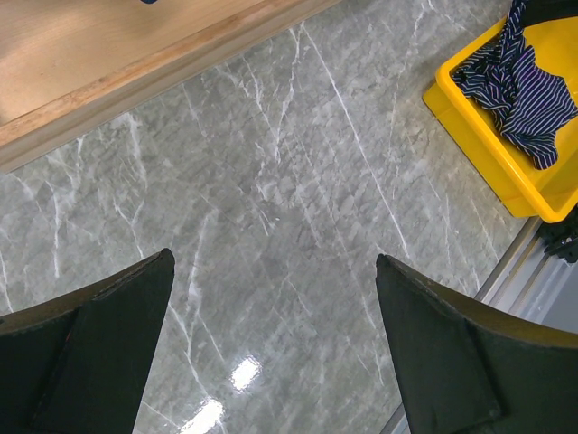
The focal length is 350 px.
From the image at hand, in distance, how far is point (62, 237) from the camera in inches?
13.68

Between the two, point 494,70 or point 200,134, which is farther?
point 494,70

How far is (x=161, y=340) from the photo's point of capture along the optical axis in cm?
35.5

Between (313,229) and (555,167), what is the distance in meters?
0.401

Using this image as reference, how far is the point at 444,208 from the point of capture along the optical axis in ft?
1.547

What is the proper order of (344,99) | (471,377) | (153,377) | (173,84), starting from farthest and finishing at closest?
(344,99) > (173,84) > (153,377) > (471,377)

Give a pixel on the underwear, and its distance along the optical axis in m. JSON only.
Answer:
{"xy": [524, 85], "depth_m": 0.490}

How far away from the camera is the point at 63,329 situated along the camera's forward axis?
78 mm

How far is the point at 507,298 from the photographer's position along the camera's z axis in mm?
471

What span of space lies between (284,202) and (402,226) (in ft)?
0.512

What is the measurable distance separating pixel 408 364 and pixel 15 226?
1.248 ft

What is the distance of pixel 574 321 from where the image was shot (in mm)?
493

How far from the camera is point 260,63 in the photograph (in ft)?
1.435

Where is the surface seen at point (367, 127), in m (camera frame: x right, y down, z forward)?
(0.104, -0.119, 0.461)

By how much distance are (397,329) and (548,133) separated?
536mm

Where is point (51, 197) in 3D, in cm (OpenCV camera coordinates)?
(-23.6, -2.2, 35.1)

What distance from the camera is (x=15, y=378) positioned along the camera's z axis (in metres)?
0.065

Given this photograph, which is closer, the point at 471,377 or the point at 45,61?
the point at 471,377
